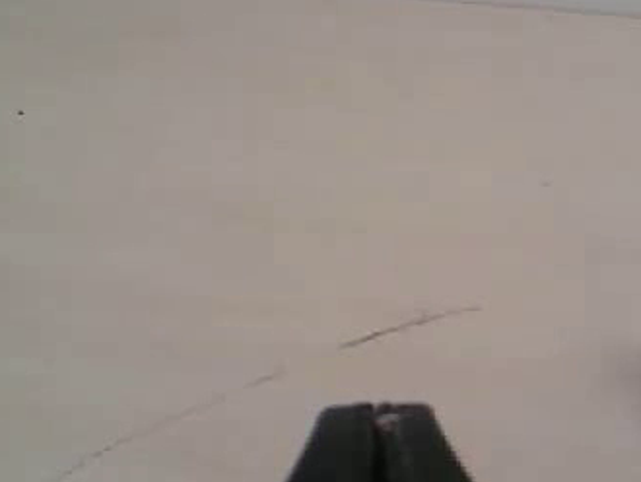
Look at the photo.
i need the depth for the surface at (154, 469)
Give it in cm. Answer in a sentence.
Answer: It's 33.2 centimetres away.
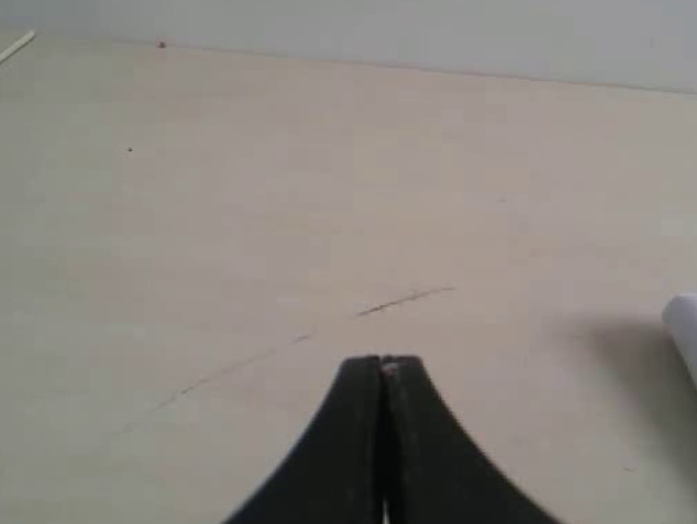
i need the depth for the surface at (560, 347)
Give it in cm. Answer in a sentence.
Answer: It's 37.2 centimetres away.
